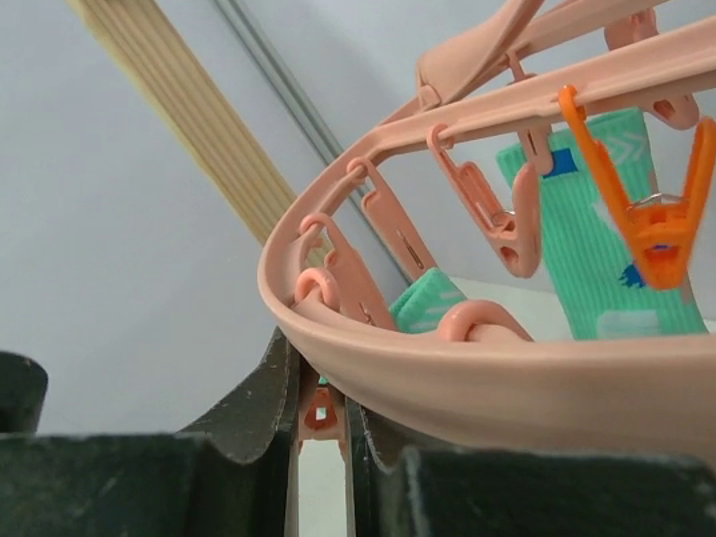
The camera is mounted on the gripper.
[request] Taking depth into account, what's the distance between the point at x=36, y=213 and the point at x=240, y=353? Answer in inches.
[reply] 14 in
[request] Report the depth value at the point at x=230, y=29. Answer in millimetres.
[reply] 755 mm
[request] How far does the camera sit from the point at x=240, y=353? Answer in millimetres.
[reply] 824 mm
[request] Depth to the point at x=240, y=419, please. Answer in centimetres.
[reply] 8 cm
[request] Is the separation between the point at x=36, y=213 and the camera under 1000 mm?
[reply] Yes
